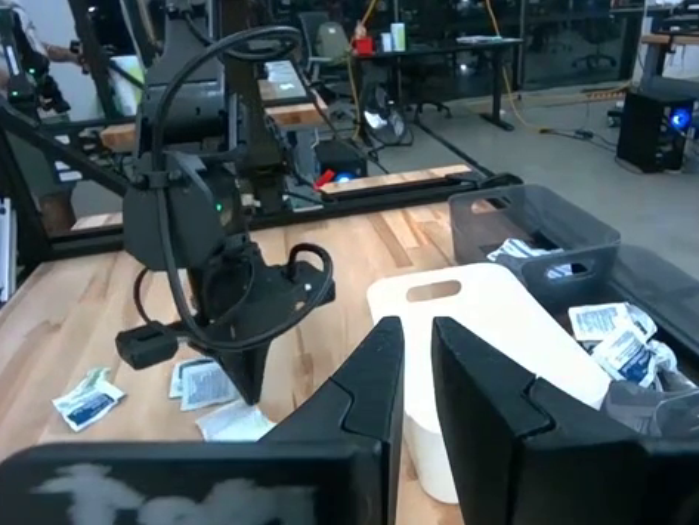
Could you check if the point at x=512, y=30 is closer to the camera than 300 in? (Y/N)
Y
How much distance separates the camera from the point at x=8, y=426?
17.7 in
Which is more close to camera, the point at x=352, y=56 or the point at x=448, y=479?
the point at x=448, y=479
